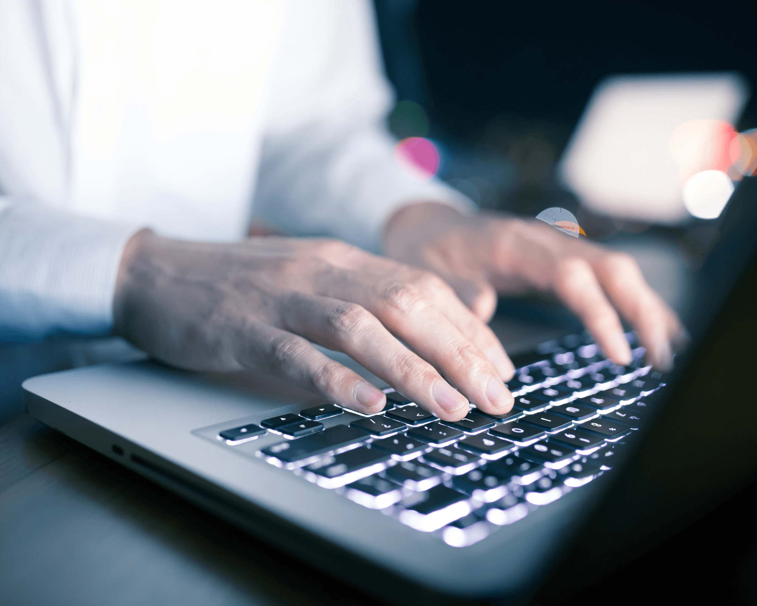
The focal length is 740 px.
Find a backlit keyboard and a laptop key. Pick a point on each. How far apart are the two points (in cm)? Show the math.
Backlit keyboard: at (474, 445), depth ~ 28.7 cm
Laptop key: at (313, 446), depth ~ 28.1 cm
Offset in the image plane ~ 6.2 cm
Depth offset = 28.7 - 28.1 = 0.6 cm
Distance = sqrt(offset in the image plane**2 + depth offset**2) = sqrt(6.2**2 + 0.6**2) = 6.2 cm
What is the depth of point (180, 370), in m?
0.37
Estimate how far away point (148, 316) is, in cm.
38.7
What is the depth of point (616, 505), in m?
0.21
